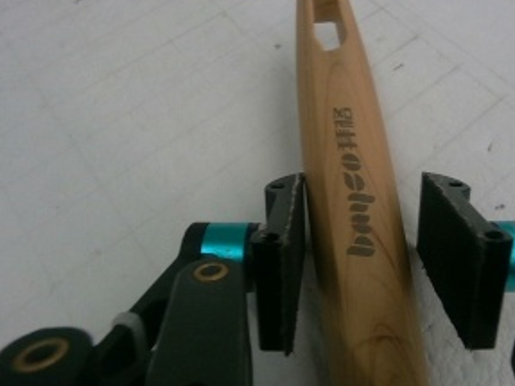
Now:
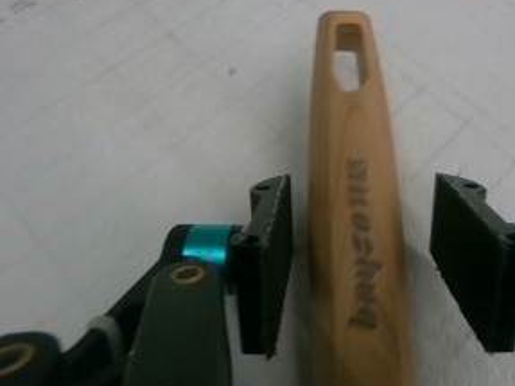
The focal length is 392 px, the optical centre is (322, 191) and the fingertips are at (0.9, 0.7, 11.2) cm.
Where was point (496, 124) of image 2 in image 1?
out of view
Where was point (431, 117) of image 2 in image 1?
[465, 92]
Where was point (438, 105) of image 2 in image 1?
[473, 81]
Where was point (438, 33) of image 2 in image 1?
[476, 16]
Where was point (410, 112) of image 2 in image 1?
[444, 86]
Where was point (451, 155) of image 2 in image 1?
[483, 127]
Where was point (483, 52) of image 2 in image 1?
out of view
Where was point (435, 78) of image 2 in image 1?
[471, 57]
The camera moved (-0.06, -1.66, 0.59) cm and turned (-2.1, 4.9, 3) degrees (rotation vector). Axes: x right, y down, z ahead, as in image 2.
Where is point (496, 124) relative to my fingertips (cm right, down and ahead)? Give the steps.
Same point in image 1: out of view, so can't triangulate
Estimated depth ≈ 13.0 cm
Right of the camera = (x − centre x) × depth ÷ focal length = (496 − 322) × 13.0 ÷ 392 = 5.8 cm
Down from the camera = (y − centre y) × depth ÷ focal length = (124 − 191) × 13.0 ÷ 392 = -2.2 cm
From the fingertips = (right, down, depth) − fingertips = (5.8, -2.2, 13.0) − (0.9, 0.7, 11.2) = (4.9, -2.9, 1.8) cm
Would closing now pinch that exact spot? no
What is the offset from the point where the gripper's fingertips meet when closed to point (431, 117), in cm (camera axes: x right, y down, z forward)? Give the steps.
Same point in image 1: (465, 92)
Lens distortion: small
Corrected for the turn = (465, 92) rotated by (2.1, -4.9, -3) degrees = (424, 73)
Disparity in y = 73 − 117 = -44 px
Pixels from centre = 73 − 191 = -118 px
Depth = (focal length × move down − pixels from centre × move ahead) ÷ disparity = (392 × (-1.66) − (-118) × 0.59) ÷ (-44) = (-650.72 − (-69.62)) ÷ (-44) = -581.1 ÷ (-44) = 13.2 cm
Right of the camera = (x − centre x) × depth ÷ focal length = (431 − 322) × 13.2 ÷ 392 = 3.7 cm
Down from the camera = (y − centre y) × depth ÷ focal length = (117 − 191) × 13.2 ÷ 392 = -2.5 cm
From the fingertips = (right, down, depth) − fingertips = (3.7, -2.5, 13.2) − (0.9, 0.7, 11.2) = (2.8, -3.2, 2.0) cm
Would closing now pinch that exact spot? no
